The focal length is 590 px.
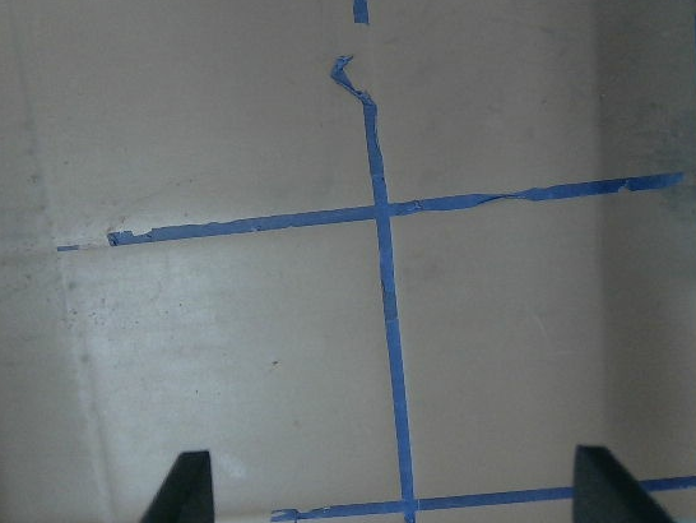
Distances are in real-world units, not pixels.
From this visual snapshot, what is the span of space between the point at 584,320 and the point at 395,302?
0.475ft

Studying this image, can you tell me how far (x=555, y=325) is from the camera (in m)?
0.453

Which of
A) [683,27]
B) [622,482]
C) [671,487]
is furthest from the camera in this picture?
[671,487]

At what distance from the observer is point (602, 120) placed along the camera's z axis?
0.423m

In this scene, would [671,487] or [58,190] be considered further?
[671,487]

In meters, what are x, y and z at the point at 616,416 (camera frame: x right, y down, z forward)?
(0.211, 0.122, 0.465)

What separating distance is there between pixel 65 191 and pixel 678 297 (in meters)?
0.472

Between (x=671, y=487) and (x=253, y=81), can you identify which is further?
(x=671, y=487)

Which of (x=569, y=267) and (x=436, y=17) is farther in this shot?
(x=569, y=267)

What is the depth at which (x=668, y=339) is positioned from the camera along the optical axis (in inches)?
17.80

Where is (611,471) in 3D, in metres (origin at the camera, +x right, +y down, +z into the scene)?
(0.058, 0.046, 0.130)

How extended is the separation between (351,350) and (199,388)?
0.411 ft

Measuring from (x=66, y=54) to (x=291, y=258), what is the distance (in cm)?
22.1

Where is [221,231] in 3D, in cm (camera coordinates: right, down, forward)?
(-9.6, -2.3, 44.8)

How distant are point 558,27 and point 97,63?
33.3 centimetres

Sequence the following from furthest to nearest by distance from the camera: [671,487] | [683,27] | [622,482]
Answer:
[671,487], [683,27], [622,482]

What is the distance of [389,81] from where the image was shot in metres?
0.422

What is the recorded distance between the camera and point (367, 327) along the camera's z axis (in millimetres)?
458

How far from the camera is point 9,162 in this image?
44.3 cm

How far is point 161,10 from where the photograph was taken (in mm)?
417

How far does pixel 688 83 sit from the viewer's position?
0.416m

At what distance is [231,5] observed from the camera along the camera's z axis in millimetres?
415

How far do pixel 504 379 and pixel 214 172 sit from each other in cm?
27.3
